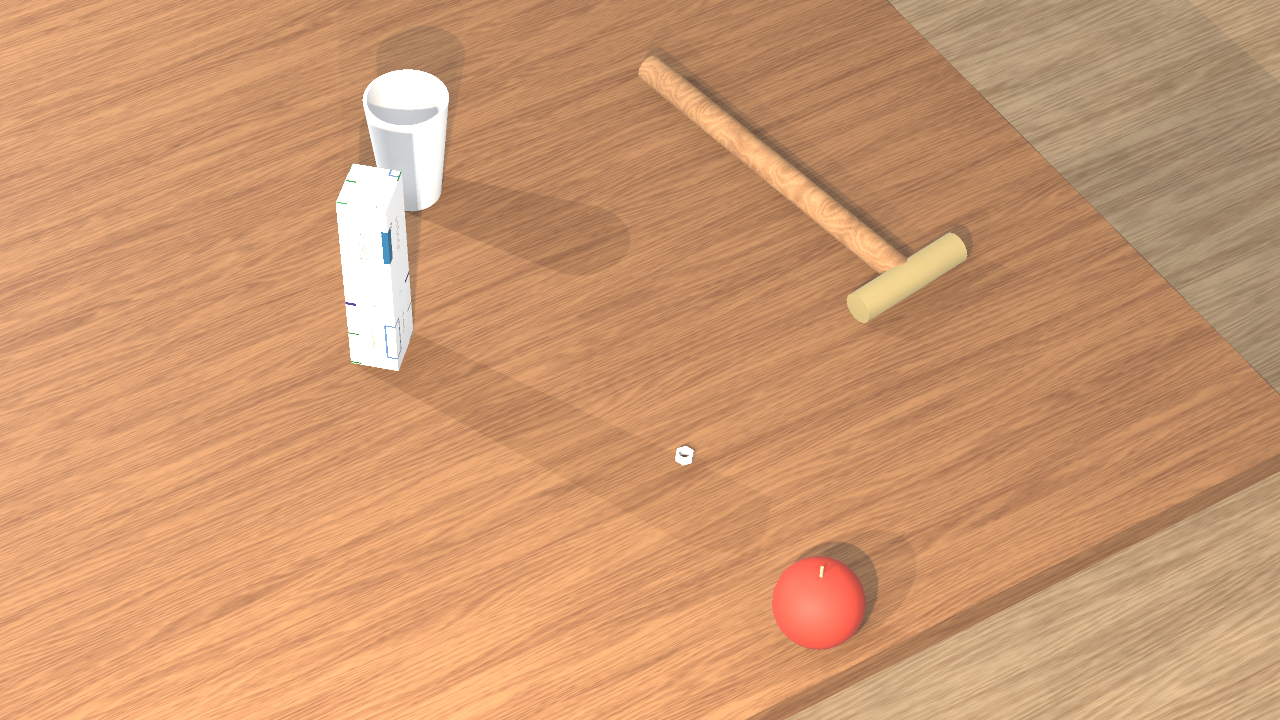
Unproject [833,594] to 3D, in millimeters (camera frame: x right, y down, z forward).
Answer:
(140, 169, 2083)

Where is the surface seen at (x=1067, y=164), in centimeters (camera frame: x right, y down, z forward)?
(50.2, -23.0, 339.3)

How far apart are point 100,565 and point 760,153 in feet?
2.17

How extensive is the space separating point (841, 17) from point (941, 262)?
334 mm

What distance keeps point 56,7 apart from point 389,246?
56.5 centimetres

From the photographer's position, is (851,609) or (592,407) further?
(592,407)

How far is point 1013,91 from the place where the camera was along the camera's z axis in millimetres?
3477

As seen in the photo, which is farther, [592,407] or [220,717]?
[592,407]

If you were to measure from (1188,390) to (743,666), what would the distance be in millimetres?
452

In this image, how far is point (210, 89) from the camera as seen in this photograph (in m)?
2.53

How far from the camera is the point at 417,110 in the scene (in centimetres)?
241.2

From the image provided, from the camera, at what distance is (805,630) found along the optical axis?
208.7 cm

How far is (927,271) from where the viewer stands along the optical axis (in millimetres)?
2356

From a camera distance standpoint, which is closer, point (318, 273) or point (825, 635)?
point (825, 635)

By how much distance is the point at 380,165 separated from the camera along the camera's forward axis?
239.6 centimetres

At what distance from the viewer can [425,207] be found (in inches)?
95.59

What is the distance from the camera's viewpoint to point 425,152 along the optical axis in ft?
7.78
